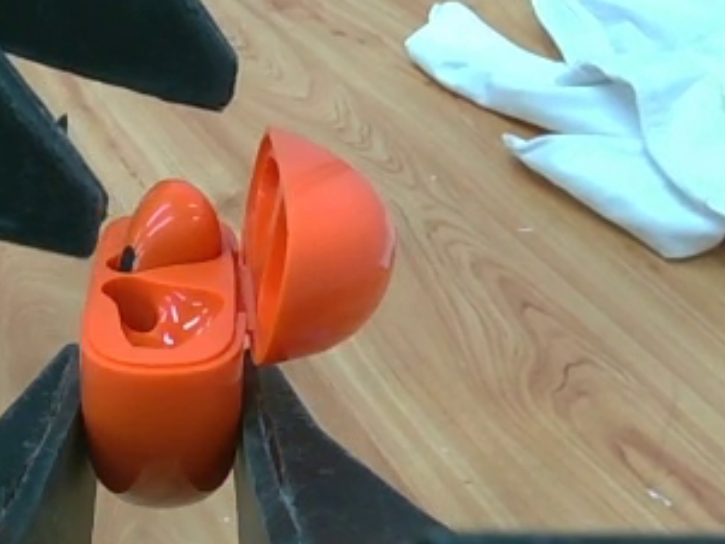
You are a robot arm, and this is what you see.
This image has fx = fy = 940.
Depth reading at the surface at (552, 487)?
Approx. 0.379 m.
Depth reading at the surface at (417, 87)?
Approx. 0.609 m.
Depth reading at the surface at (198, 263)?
Approx. 0.128 m.
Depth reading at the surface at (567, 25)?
Approx. 0.609 m.
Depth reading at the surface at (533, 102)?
Approx. 0.550 m.
